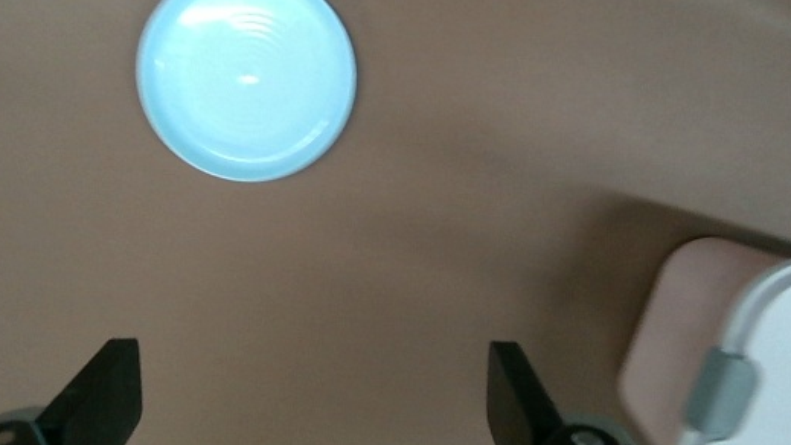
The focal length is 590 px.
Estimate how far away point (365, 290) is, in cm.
56.2
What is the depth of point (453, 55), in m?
0.53
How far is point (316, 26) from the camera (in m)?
0.52
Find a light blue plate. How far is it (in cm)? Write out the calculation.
Pixel: (246, 64)
Endpoints: (137, 73), (355, 73)
Apparent size = 355 - 137 = 218 px
Actual size ≈ 18.7 cm
Distance = focal length · actual size / apparent size = 590 · 18.7 / 218 = 50.6 cm
